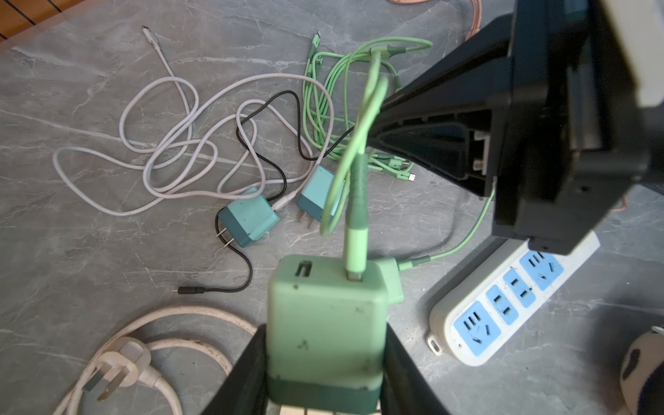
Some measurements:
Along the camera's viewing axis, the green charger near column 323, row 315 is 0.073 metres out.
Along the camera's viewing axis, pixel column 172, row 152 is 0.264 metres out.
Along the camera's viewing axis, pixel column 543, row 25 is 0.085 metres out.
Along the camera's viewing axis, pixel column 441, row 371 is 0.233 metres out.
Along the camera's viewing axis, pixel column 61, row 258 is 0.238 metres out.
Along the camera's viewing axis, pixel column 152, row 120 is 0.270 metres out.
